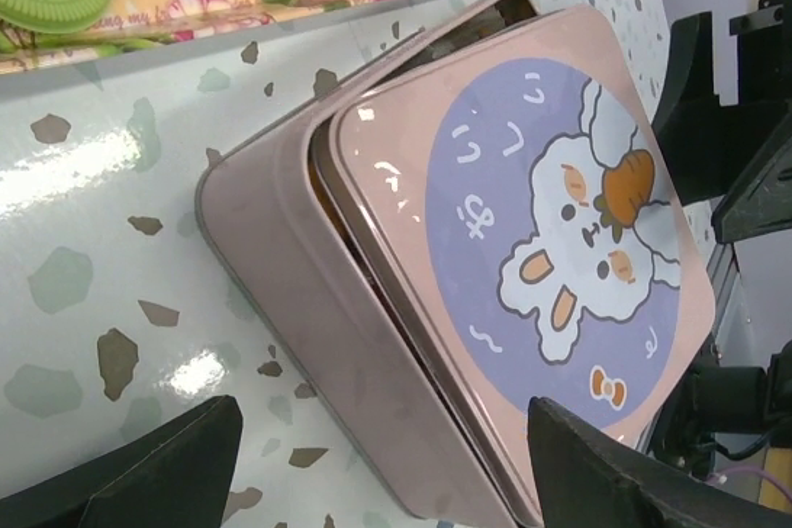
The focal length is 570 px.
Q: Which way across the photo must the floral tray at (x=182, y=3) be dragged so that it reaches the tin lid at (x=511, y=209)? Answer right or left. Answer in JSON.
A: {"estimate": "right"}
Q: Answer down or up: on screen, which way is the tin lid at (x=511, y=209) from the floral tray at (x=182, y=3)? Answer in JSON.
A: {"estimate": "down"}
